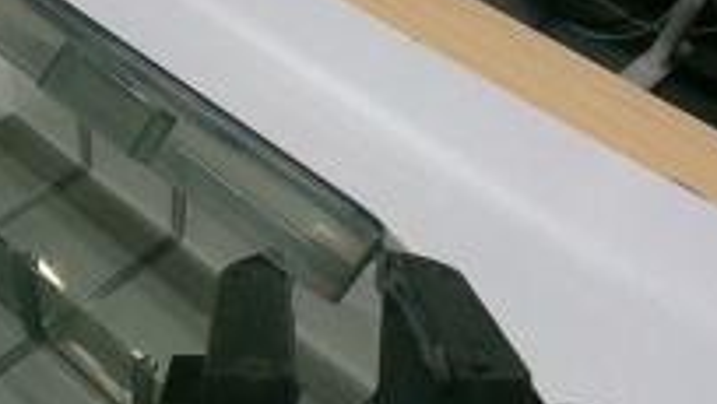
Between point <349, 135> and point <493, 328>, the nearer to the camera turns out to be point <493, 328>.
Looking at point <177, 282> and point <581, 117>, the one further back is point <581, 117>.
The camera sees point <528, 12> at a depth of 170.6cm.
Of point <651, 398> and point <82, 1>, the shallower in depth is point <651, 398>.
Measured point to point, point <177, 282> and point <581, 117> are 25.0cm apart.
